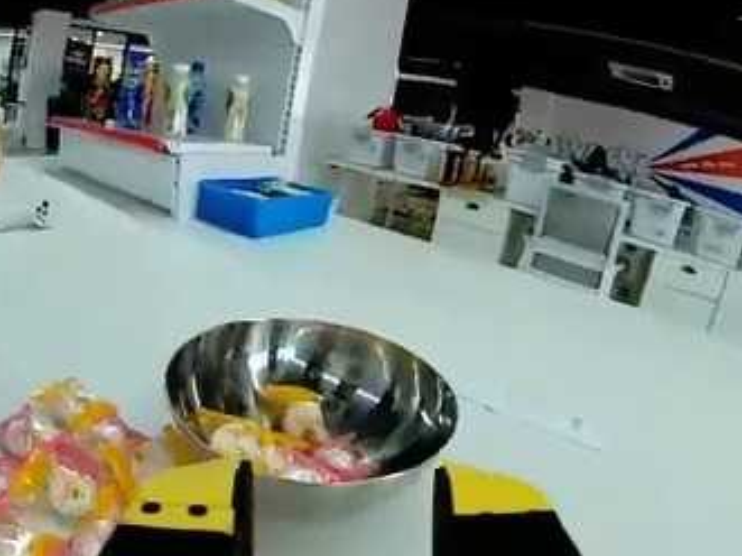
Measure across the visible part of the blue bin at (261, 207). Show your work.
Physical size ≈ 31.8 cm
Edges: (196, 208), (330, 208)
Apparent size = 330 - 196 = 134 px
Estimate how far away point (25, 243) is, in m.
0.677
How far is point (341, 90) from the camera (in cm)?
311.5
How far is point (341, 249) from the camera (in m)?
0.984
